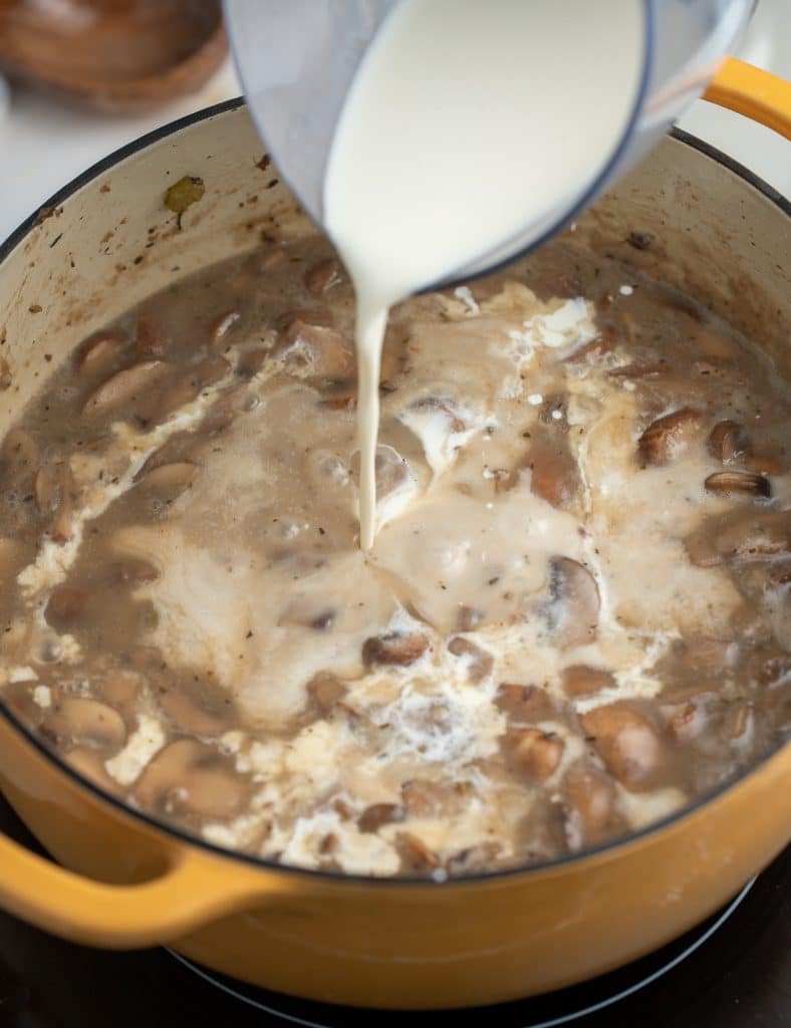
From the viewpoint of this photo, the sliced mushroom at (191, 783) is 62.9cm away.
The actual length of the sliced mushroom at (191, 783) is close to 3.3cm.
